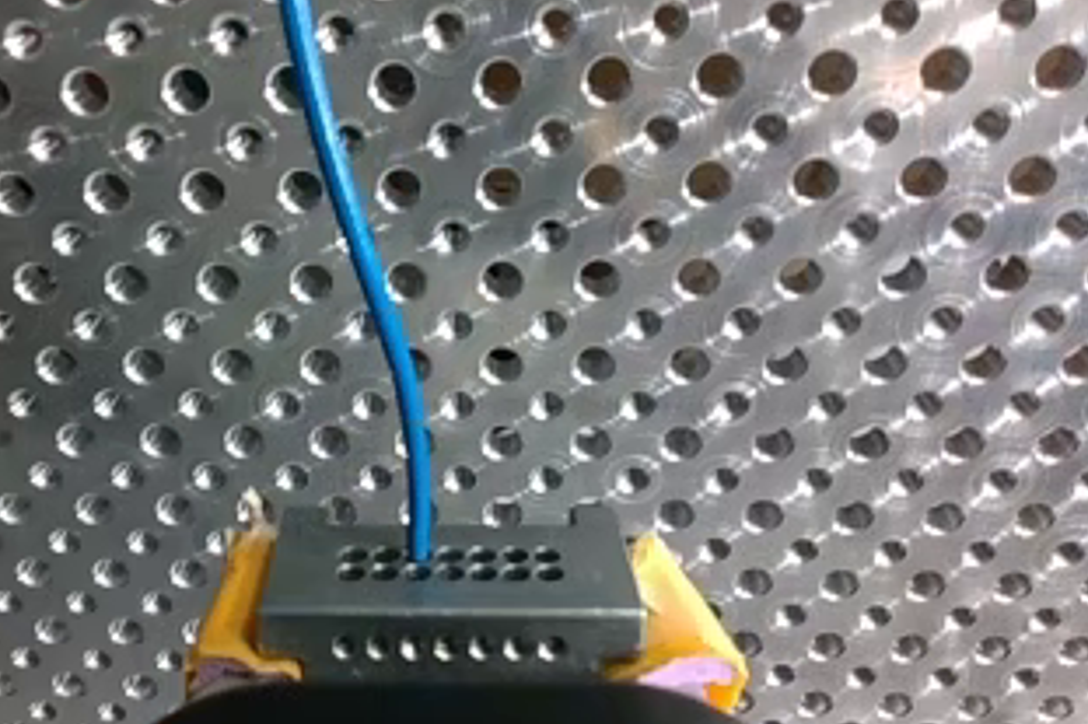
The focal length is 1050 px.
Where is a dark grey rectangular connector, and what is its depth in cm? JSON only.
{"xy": [519, 606], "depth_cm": 11.8}
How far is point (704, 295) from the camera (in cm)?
21.8
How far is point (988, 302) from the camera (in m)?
0.214
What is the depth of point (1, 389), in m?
0.243
